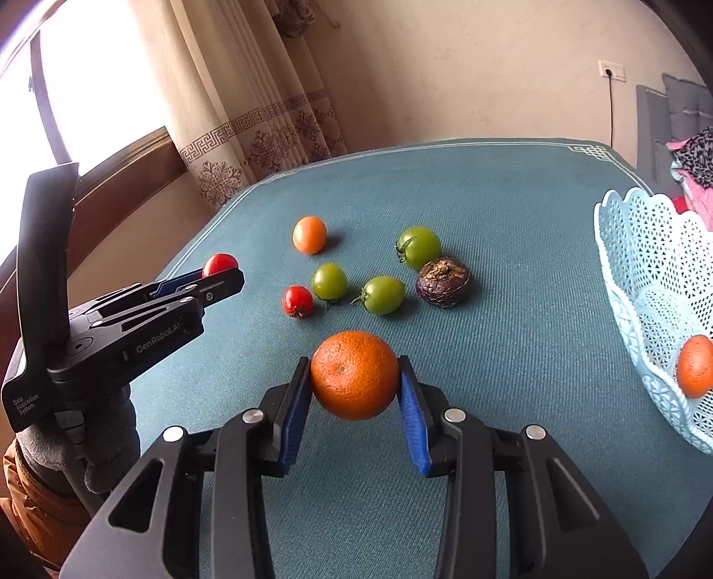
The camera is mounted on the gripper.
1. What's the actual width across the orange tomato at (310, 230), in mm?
36 millimetres
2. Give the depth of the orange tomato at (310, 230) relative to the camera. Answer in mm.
275 millimetres
